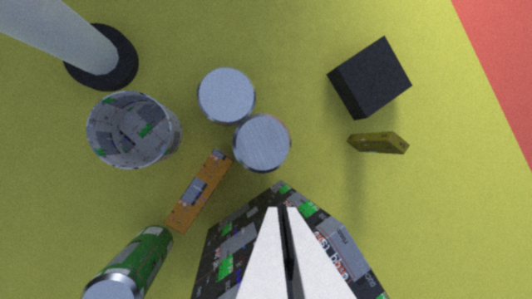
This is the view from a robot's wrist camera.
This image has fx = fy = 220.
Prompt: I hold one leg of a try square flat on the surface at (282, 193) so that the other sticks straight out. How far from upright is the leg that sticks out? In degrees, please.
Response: 90°.

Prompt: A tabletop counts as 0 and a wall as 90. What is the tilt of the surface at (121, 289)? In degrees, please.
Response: 0°.

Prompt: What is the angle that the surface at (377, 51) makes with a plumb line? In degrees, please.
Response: 90°.

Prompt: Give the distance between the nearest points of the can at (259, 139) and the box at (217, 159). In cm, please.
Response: 0.5 centimeters.

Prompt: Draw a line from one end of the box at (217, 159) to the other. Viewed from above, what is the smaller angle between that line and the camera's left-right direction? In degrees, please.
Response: 56°.

